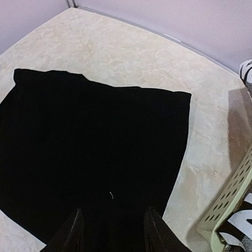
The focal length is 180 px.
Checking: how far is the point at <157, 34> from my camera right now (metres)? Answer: 0.347
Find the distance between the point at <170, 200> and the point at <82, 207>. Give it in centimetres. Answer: 10.5
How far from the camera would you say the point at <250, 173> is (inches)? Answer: 4.8
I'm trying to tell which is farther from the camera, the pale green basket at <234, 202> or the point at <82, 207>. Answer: point at <82, 207>
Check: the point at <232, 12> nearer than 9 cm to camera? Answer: nope
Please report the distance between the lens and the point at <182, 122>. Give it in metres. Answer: 0.239
